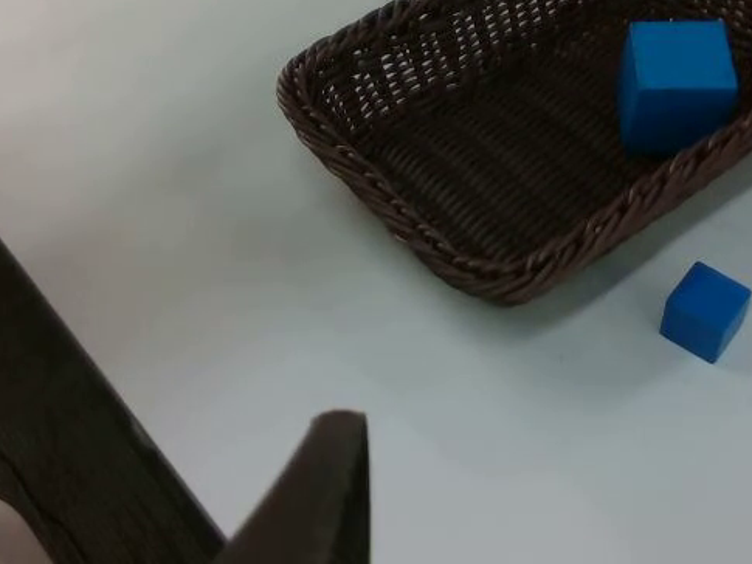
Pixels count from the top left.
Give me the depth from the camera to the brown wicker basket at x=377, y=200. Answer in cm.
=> In camera coordinates, the brown wicker basket at x=377, y=200 has a depth of 43.8 cm.
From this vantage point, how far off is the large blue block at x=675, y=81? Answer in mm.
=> Relative to the camera, the large blue block at x=675, y=81 sits at a depth of 485 mm.
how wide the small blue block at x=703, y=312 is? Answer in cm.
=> The small blue block at x=703, y=312 measures 3.5 cm across.
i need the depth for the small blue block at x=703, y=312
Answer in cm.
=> Looking through the camera, the small blue block at x=703, y=312 is about 43.5 cm away.
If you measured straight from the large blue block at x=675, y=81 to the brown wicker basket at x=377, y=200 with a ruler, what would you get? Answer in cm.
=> The brown wicker basket at x=377, y=200 lies at a distance from the large blue block at x=675, y=81 of about 17.0 cm.
